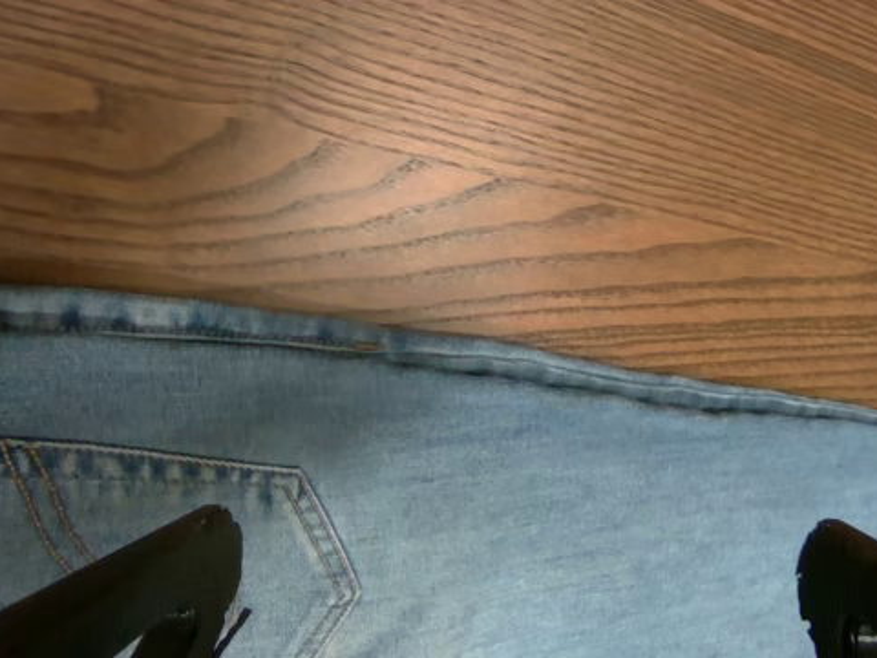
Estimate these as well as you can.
How far is the denim near x=499, y=499 in front of your fingers, counting only the direction they point?
approx. 132 millimeters

quick check: the denim near x=499, y=499 left or right of the tool tip
left

Which direction and how far sideways to align the fingertips with the pocket near x=50, y=501?
158 millimeters left

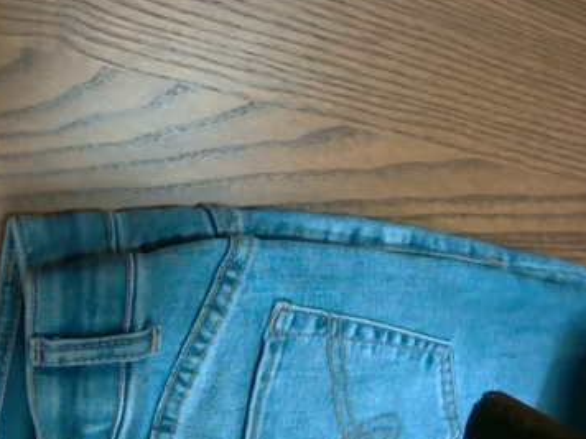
How far is the denim near x=244, y=359 in front of your fingers, counting only the direction they point?
approx. 111 millimeters

quick check: the denim near x=244, y=359 left or right of the tool tip
right

Which direction and how far sideways to align the fingertips with the pocket near x=354, y=428?
69 millimeters right

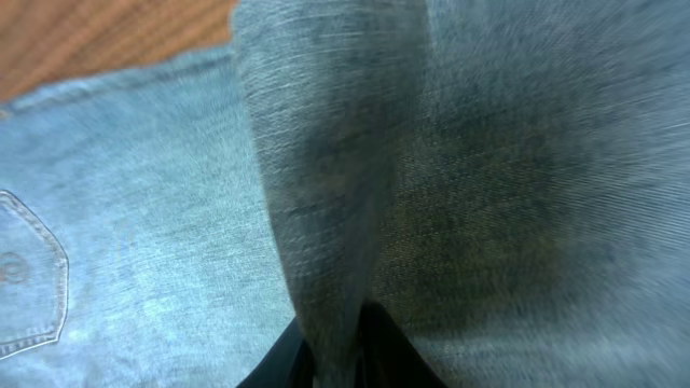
How far is the pocket near x=35, y=269 in front of your fingers, counting only the direction they point?
approx. 116 millimeters

quick check: the pocket near x=35, y=269 left or right of the tool tip
left

Which direction and how far sideways to align the fingertips with the denim near x=415, y=155?
32 millimeters right

